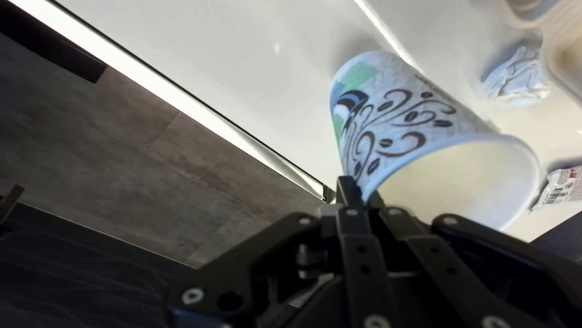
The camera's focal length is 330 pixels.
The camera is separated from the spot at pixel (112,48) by 218 millimeters.
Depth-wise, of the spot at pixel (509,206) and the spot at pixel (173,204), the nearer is the spot at pixel (509,206).
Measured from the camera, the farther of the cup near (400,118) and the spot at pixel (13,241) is the spot at pixel (13,241).
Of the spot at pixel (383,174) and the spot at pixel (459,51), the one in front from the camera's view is the spot at pixel (383,174).
